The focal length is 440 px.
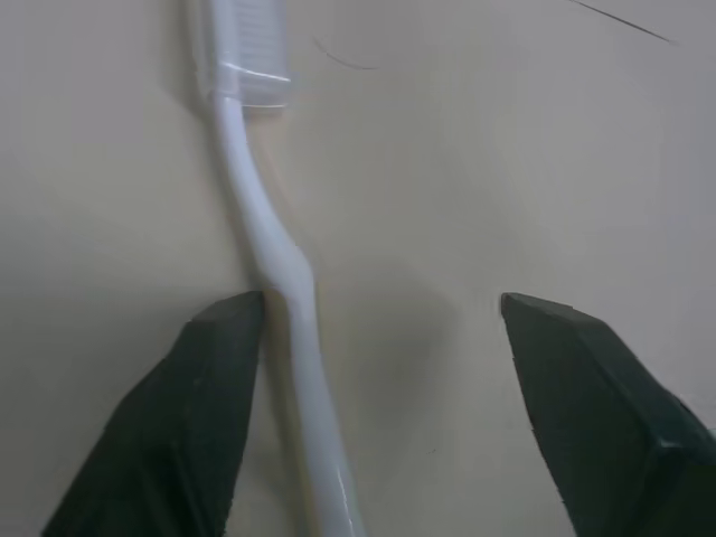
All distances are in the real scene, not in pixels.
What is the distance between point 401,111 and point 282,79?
0.114 feet

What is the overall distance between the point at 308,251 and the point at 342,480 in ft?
0.167

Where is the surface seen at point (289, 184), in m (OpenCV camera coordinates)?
(-0.017, -0.021, 0.107)

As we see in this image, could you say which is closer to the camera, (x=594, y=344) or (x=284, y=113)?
(x=594, y=344)

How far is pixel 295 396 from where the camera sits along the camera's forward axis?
92 millimetres

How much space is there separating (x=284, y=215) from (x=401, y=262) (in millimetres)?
31

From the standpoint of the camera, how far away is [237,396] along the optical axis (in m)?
0.077

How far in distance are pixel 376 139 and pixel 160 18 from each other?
59mm

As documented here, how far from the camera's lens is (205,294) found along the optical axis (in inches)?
3.83

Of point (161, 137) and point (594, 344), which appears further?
point (161, 137)

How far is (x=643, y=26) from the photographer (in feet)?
0.540

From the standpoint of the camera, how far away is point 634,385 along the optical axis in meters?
0.062

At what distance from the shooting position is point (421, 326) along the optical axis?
0.356 feet

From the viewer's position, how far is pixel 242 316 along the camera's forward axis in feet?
0.262

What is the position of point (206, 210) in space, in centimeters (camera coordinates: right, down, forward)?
(-3.4, -1.4, 10.0)

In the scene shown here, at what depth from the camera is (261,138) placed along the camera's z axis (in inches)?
4.22

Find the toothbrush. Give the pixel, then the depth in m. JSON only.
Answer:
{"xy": [274, 270], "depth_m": 0.096}
